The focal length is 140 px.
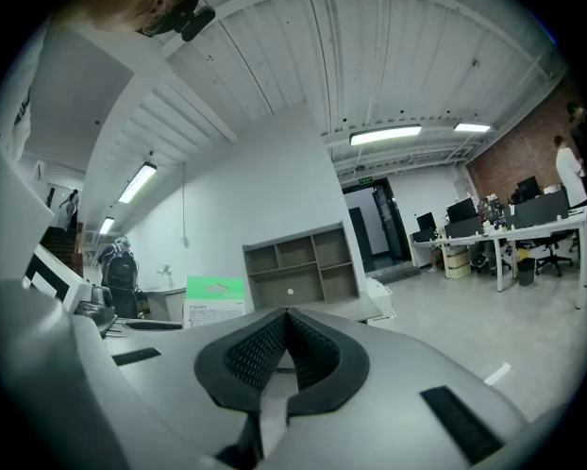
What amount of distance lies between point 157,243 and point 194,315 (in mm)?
2697

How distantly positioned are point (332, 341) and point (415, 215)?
4475 mm

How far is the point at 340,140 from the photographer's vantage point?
193.6cm

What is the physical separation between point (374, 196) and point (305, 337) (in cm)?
471.3

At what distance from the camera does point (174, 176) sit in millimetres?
1837

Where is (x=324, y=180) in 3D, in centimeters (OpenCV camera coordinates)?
(27.9, -49.3, 124.2)

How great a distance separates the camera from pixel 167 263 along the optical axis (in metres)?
1.665

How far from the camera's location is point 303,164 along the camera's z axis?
1.300 m

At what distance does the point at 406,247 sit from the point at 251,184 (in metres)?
3.943

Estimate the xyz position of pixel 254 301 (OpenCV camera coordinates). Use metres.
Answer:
(-0.344, 0.587, 1.164)

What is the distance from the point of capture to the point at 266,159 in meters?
1.406

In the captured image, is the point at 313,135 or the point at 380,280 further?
the point at 380,280

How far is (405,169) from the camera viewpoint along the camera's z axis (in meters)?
3.093

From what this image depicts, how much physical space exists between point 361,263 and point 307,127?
1.477 meters

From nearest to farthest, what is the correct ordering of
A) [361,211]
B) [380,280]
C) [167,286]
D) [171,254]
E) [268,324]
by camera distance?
[268,324], [167,286], [171,254], [380,280], [361,211]

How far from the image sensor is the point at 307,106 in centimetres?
138.6

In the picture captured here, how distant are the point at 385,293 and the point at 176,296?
2.009 m

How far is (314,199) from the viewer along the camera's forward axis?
4.073 feet

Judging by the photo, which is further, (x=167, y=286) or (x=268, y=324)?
(x=167, y=286)

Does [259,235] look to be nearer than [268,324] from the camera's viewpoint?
No

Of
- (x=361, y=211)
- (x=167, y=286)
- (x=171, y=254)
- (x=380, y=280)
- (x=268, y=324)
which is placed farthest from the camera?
(x=361, y=211)

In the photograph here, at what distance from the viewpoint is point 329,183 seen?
48.35 inches

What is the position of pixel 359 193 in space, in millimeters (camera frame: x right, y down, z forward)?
(2051, -1286, 4178)
